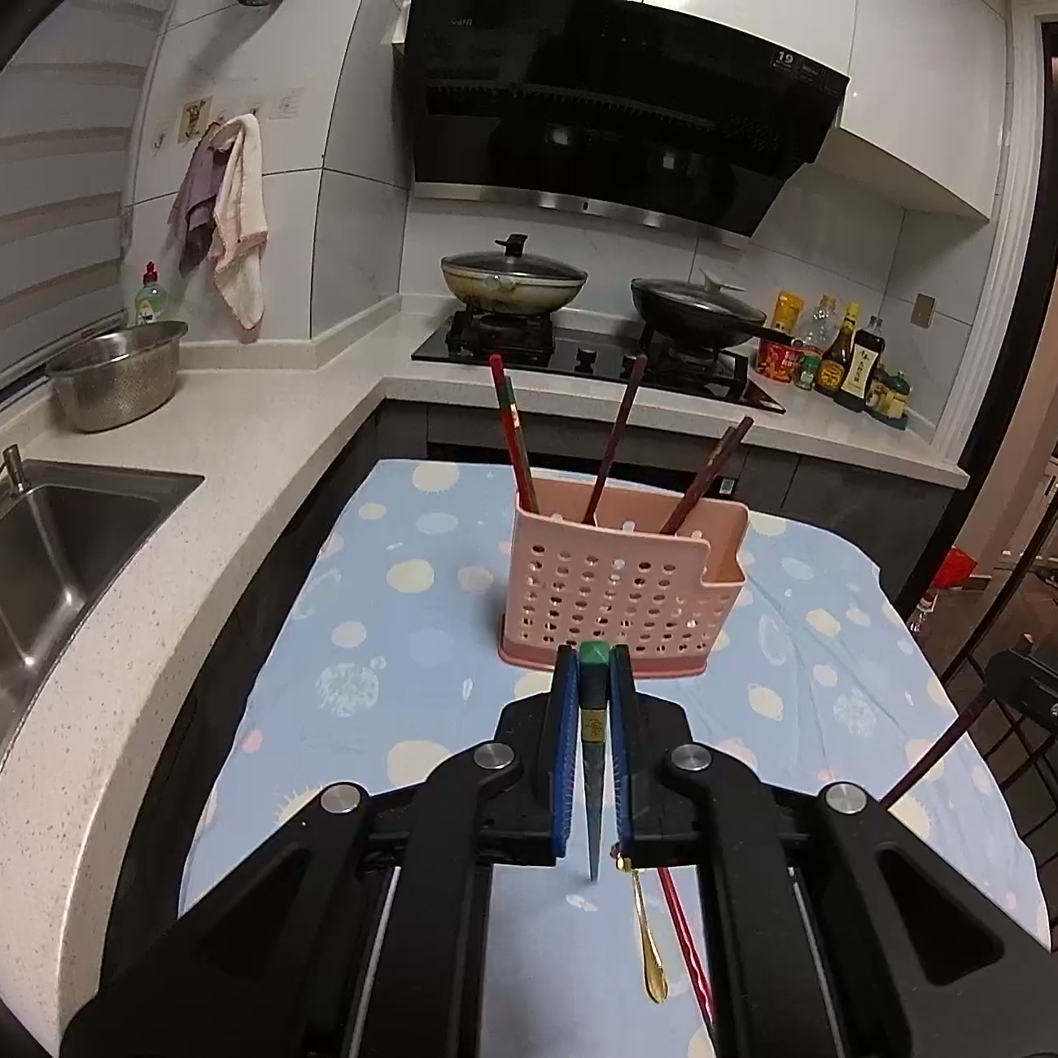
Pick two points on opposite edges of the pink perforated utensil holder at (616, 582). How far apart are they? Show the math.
Actual size ≈ 17.7 cm
Opposite edges: (510, 568), (737, 596)
Apparent size = sqrt((737 - 510)^2 + (596 - 568)^2) = 229 px
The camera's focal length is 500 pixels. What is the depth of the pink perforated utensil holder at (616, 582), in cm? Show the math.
Distance from the camera = focal length * actual size / apparent size = 500 * 17.7 / 229 = 38.6 cm
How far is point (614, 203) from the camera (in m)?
1.064
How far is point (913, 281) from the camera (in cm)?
114.4
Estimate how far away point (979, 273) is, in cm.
87.7
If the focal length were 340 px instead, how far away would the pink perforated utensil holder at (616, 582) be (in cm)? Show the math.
Distance from the camera = focal length * actual size / apparent size = 340 * 17.7 / 229 = 26.3 cm
